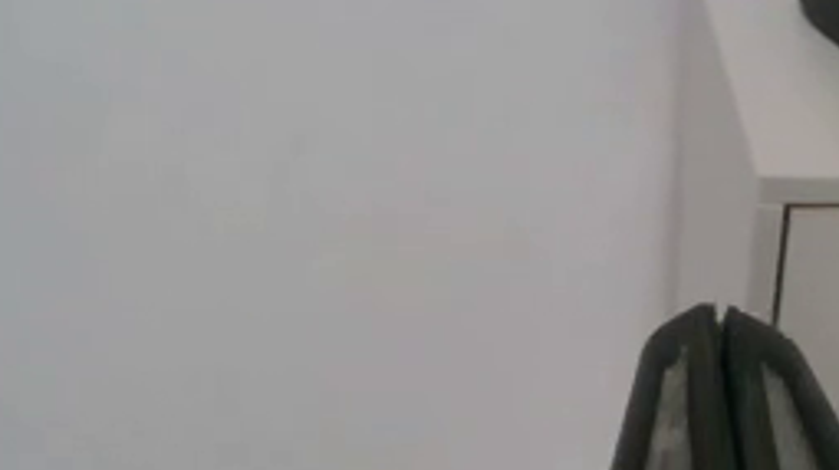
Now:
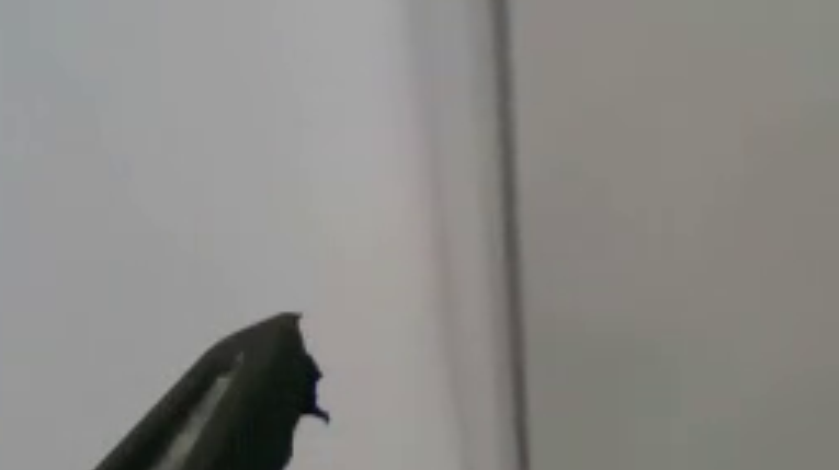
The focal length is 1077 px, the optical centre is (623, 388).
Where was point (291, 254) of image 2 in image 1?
out of view
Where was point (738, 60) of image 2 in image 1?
out of view
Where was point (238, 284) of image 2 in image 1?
out of view
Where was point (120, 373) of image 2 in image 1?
out of view
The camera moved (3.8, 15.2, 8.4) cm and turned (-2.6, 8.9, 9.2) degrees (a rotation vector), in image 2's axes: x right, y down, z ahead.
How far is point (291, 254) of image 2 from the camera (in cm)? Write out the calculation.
Same point in image 1: out of view, so can't triangulate
Depth ≈ 59.5 cm
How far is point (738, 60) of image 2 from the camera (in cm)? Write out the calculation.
Same point in image 1: out of view, so can't triangulate
Depth ≈ 33.7 cm
